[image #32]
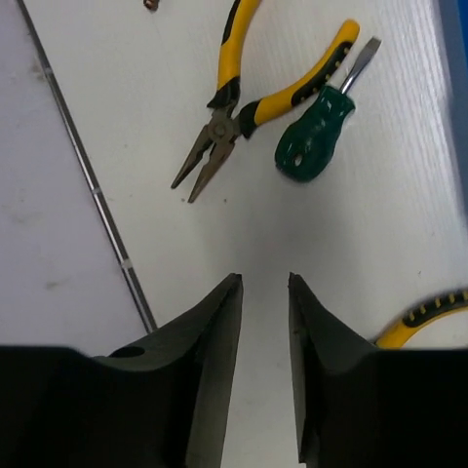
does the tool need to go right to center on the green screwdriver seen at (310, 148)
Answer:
yes
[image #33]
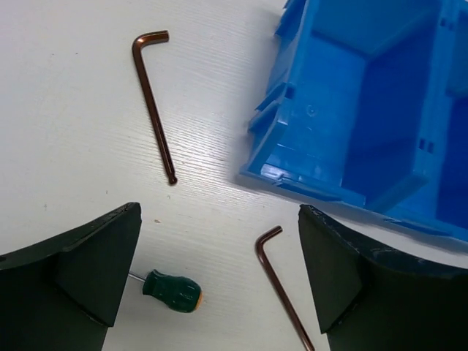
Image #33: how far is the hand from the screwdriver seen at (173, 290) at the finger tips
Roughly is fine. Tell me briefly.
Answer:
Estimated at 7 inches.
